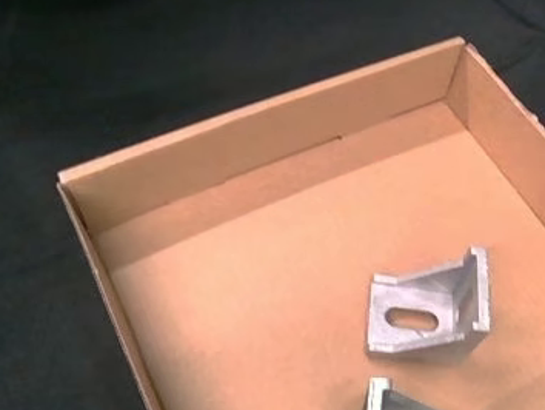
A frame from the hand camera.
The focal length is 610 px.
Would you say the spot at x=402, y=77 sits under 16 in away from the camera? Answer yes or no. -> Yes.
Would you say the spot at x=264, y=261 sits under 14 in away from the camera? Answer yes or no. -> Yes.
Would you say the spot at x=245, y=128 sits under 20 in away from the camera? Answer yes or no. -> Yes.
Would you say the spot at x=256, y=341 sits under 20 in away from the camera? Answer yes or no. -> Yes.
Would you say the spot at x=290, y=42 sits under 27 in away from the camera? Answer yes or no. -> Yes.
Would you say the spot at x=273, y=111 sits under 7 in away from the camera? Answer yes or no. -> No.
